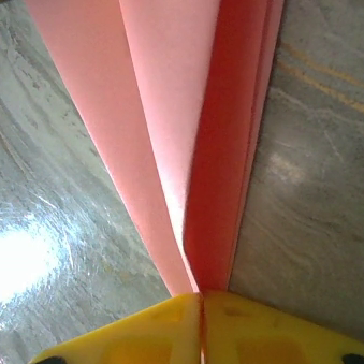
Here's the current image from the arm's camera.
gripper-frame in-plane end effector move to the folded layers at (211, 99) ... 0.1 cm right and 4.9 cm up.
